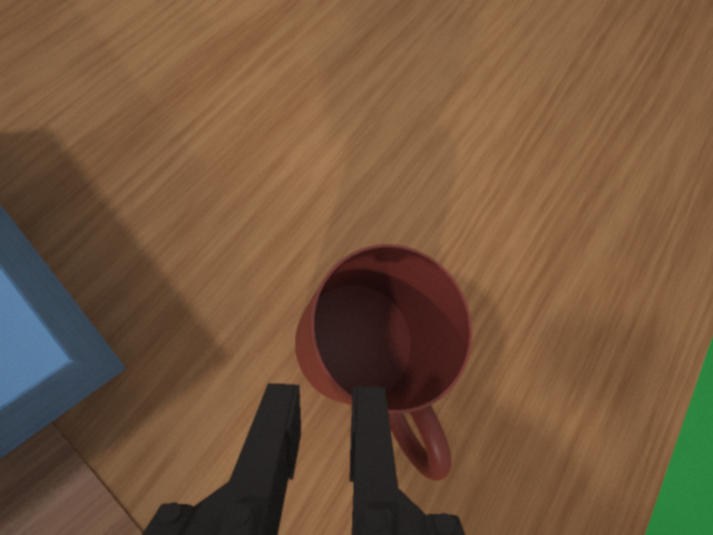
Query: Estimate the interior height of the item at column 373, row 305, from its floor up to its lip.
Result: 7.1 centimetres
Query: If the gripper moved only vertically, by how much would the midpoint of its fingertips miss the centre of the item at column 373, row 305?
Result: 4.6 centimetres
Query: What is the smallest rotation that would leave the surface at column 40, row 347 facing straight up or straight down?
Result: 0°
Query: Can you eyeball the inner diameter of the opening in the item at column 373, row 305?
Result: 6.8 centimetres
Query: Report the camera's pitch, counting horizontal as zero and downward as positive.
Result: 70°
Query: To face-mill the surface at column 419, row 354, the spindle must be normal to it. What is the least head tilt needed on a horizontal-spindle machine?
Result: 1°
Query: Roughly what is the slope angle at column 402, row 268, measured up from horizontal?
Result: 89°
